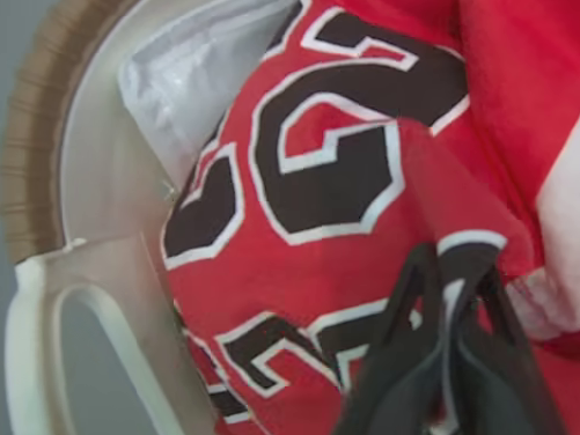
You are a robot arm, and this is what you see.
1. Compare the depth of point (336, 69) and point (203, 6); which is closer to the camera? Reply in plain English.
In the depth comparison of point (336, 69) and point (203, 6), the closer one is point (336, 69).
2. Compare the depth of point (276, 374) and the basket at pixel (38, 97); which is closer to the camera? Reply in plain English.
In the depth comparison of point (276, 374) and the basket at pixel (38, 97), the closer one is point (276, 374).
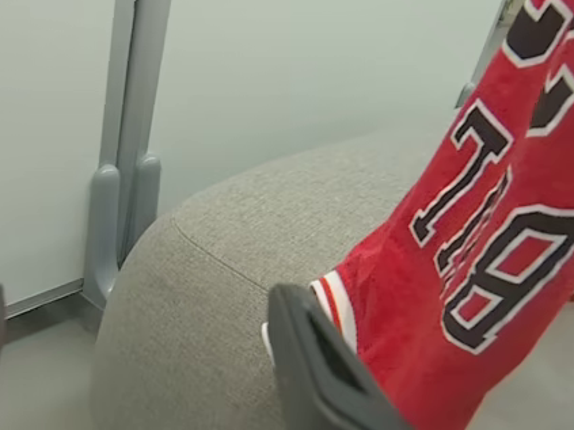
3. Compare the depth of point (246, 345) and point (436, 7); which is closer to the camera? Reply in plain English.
In the depth comparison of point (246, 345) and point (436, 7), the closer one is point (246, 345).
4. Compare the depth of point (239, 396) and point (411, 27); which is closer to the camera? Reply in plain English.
In the depth comparison of point (239, 396) and point (411, 27), the closer one is point (239, 396).
